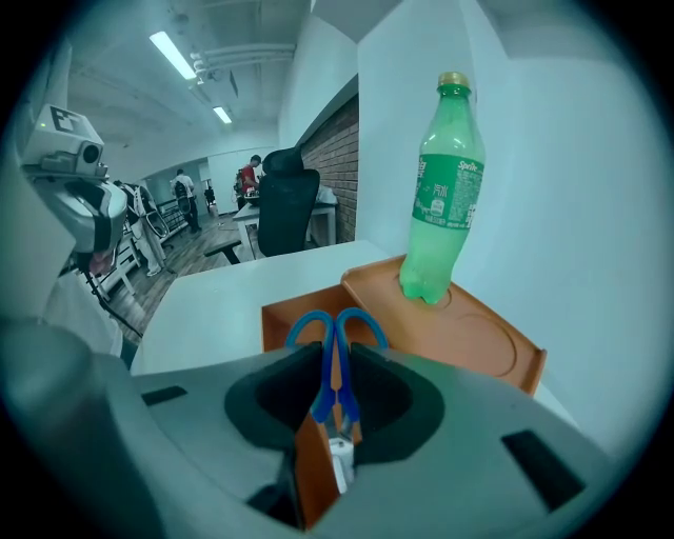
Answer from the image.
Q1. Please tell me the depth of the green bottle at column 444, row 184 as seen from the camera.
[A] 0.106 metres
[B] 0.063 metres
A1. A

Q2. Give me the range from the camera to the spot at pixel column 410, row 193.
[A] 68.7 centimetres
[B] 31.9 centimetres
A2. B

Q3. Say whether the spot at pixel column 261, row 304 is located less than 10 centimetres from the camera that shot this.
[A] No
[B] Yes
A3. A

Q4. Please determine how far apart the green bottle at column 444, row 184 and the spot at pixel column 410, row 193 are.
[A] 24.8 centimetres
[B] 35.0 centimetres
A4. A

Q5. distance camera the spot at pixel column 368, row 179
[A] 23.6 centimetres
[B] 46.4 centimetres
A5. B

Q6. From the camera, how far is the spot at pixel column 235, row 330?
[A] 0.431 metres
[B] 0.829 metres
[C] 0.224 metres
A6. C

